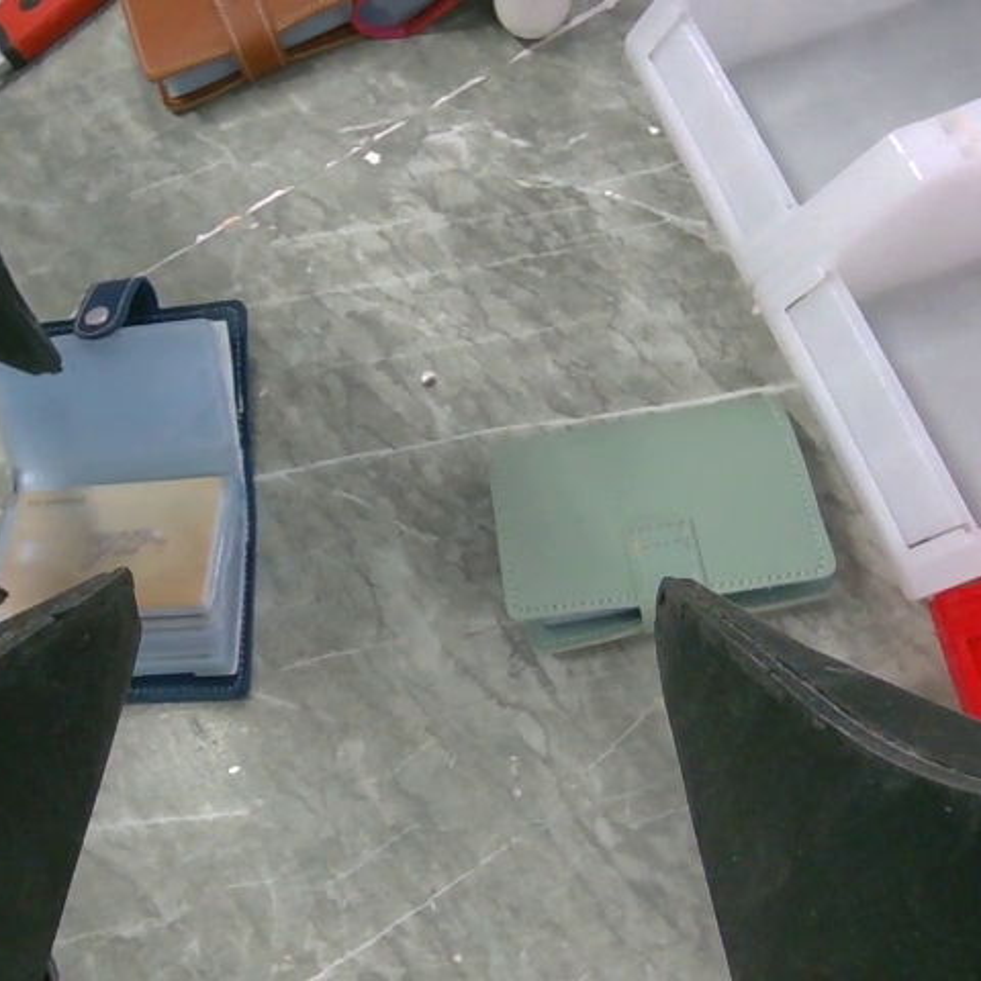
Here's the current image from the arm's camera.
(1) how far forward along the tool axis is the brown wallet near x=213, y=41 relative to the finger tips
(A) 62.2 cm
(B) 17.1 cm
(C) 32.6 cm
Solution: C
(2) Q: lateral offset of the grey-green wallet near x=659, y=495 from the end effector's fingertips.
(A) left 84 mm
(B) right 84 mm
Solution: B
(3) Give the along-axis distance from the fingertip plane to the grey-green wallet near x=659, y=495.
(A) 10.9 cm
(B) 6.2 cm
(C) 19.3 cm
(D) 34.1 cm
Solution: A
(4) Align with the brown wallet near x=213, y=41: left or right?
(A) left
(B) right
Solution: A
